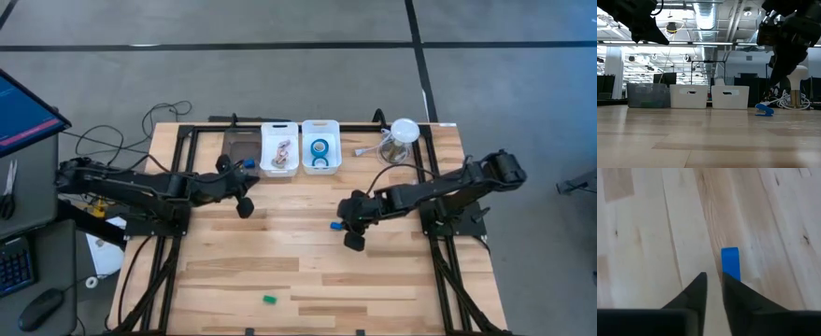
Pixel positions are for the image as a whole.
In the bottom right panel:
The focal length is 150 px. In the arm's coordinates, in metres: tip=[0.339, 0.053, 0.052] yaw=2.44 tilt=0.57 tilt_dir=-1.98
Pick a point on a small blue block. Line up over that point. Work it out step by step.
Small blue block: pixel (731, 263)
Going straight down, the gripper lands at: (720, 279)
Gap right in the picture: about 0.013 m
Gap up in the picture: about 0.016 m
Picture right, in the arm's axes = (cos(yaw), sin(yaw)) = (cos(2.44), sin(2.44)) = (-0.764, 0.645)
Picture up, in the arm's axes = (-sin(yaw), cos(yaw)) = (-0.645, -0.764)
Move = gap right * picture right + gap up * picture up = 0.013 * (-0.764, 0.645) + 0.016 * (-0.645, -0.764) = (-0.020, -0.004) m
Target = tip + move = (0.339, 0.053) + (-0.020, -0.004) = (0.319, 0.049) m
Distance to move = sqrt((-0.020)^2 + (-0.004)^2) = 0.02040 m
Lined up before moving (within 0.02 m)? 0.02040 >= 0.02, so no
